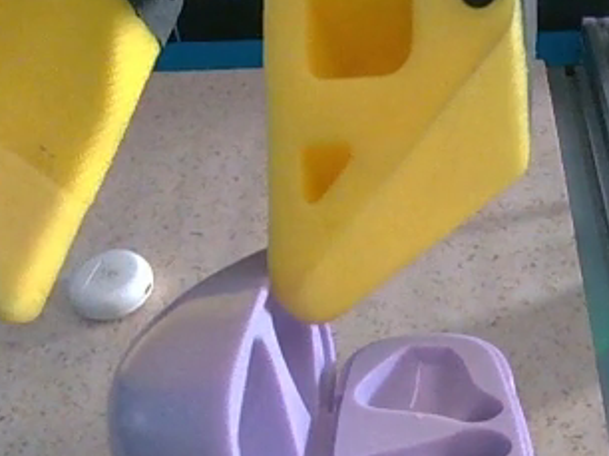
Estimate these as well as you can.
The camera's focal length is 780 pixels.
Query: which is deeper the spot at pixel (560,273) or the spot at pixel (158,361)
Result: The spot at pixel (560,273) is the more distant one.
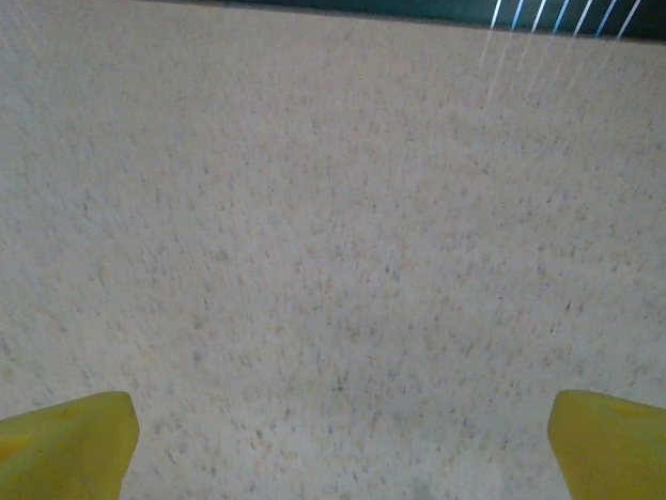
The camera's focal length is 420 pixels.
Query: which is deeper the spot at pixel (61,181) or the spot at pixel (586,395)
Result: The spot at pixel (61,181) is the more distant one.
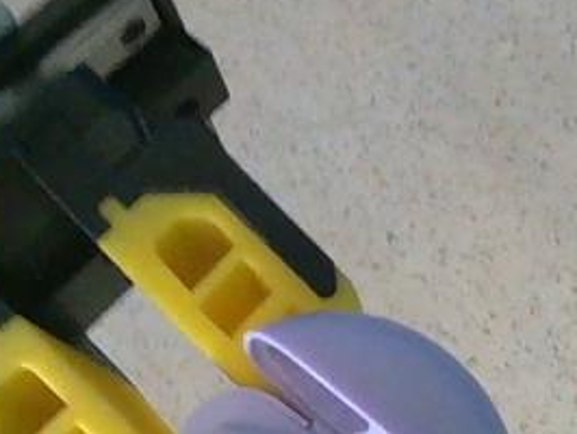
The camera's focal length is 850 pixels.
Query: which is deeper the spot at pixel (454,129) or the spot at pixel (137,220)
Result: The spot at pixel (454,129) is the more distant one.
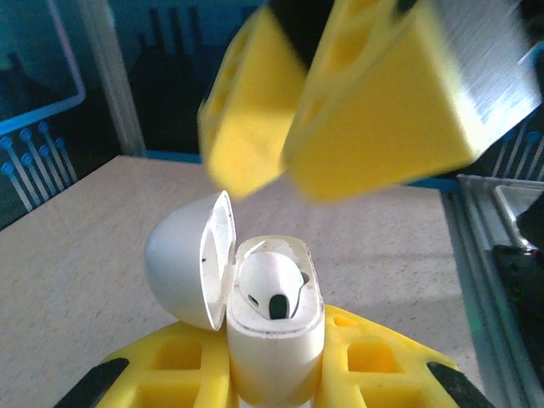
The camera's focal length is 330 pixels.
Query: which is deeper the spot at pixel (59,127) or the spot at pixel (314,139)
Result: The spot at pixel (59,127) is the more distant one.
